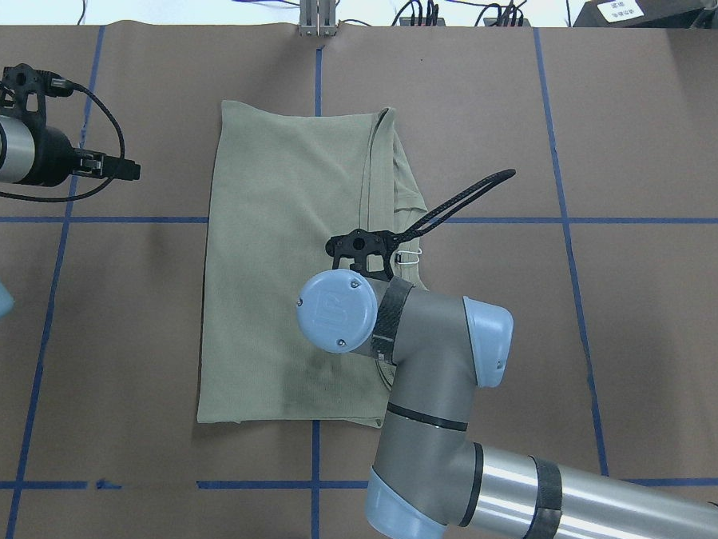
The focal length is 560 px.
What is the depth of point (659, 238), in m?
0.89
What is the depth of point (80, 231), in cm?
89.1
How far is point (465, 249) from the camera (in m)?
0.89
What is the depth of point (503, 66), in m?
1.01
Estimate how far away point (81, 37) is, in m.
1.03
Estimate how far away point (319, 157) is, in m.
0.93
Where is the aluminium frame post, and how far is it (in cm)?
(317, 17), 99.1 cm
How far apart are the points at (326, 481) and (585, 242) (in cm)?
54.7
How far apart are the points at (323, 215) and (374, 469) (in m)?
0.48
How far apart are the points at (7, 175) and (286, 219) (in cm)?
39.4
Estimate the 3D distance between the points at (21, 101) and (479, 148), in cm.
68.1
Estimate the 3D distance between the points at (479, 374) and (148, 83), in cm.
80.0
